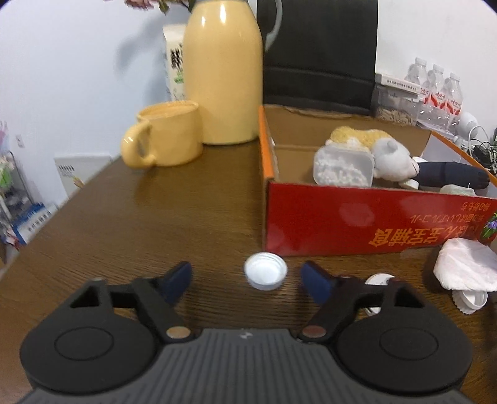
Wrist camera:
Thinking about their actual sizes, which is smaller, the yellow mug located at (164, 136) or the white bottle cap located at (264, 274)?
the white bottle cap
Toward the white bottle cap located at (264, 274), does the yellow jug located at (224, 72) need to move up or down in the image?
down
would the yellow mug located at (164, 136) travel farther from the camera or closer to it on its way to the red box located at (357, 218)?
closer
